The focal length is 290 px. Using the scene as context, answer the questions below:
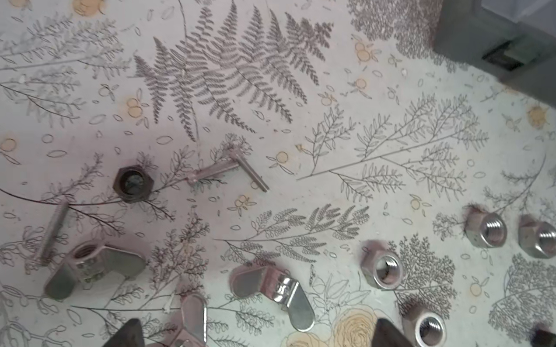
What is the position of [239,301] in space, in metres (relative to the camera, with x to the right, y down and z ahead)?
(-0.025, 0.078, 0.192)

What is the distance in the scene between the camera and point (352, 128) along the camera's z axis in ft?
0.746

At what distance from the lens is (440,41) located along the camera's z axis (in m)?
0.247

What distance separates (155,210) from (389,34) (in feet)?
0.743

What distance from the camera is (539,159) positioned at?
25.9 centimetres

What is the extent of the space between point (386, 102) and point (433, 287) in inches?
5.25

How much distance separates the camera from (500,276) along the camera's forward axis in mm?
233

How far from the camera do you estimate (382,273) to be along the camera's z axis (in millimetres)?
213

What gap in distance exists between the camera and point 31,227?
0.173 metres

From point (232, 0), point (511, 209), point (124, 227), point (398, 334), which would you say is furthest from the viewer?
point (511, 209)

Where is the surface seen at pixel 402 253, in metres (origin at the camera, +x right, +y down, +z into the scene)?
(0.089, 0.054, 0.219)

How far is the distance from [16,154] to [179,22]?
0.136 metres

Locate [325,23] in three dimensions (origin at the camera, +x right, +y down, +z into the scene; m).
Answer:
(0.038, -0.114, 0.238)

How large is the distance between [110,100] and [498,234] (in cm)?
29.1

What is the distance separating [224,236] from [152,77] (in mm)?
116

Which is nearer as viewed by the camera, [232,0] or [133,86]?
[133,86]

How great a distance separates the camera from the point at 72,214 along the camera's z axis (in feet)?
0.586

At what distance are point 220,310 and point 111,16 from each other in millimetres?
206

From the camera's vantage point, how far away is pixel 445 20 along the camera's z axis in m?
0.246

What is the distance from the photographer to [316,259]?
20.6 cm

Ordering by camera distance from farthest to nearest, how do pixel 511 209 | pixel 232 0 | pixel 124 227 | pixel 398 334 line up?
pixel 511 209 → pixel 232 0 → pixel 124 227 → pixel 398 334

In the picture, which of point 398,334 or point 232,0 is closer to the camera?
point 398,334
